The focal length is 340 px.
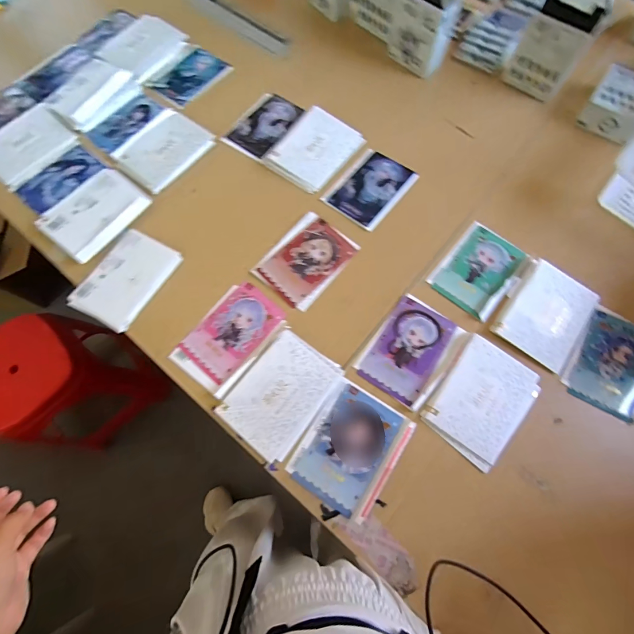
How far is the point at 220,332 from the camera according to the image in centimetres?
61.4

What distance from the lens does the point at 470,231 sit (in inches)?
26.78

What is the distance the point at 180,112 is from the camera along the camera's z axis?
80.3cm

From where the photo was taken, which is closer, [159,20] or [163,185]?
[163,185]

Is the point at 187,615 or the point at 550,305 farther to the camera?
the point at 550,305

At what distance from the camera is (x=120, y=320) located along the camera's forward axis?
615 millimetres

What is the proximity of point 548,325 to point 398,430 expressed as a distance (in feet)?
1.08

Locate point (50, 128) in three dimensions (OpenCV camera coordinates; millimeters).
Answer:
(-612, -433, 780)

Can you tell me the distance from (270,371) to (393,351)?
8.51 inches

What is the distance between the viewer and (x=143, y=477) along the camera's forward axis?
1295 millimetres

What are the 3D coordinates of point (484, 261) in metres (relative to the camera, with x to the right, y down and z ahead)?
(0.323, -0.108, 0.656)

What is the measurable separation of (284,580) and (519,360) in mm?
492

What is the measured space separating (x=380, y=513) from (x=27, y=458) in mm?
1134

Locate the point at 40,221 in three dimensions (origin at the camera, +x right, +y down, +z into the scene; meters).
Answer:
(-0.543, -0.188, 0.669)

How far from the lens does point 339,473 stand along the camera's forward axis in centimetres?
54.1

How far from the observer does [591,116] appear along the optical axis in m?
0.76

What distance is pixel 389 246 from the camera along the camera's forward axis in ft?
2.20

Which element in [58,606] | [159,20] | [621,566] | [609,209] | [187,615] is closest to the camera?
[187,615]

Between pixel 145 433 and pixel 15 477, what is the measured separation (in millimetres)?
383

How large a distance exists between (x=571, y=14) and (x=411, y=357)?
29.60 inches

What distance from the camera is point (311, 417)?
1.829ft

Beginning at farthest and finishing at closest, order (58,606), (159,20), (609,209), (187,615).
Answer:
(58,606), (159,20), (609,209), (187,615)

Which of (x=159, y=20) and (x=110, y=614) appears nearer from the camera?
(x=159, y=20)
